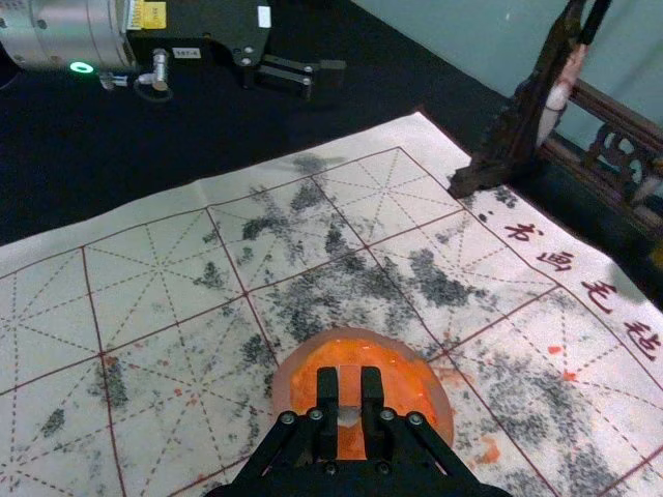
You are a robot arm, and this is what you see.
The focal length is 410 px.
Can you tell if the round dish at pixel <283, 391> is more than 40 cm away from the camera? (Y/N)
N

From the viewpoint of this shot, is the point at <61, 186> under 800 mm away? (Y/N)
Y

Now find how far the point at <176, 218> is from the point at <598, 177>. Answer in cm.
About 31.7 cm, straight-line.

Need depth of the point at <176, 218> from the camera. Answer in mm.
The camera is 335 mm from the point at <176, 218>.

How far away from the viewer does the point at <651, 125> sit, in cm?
About 23.9 cm.

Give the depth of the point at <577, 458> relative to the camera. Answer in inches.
About 8.4 in.

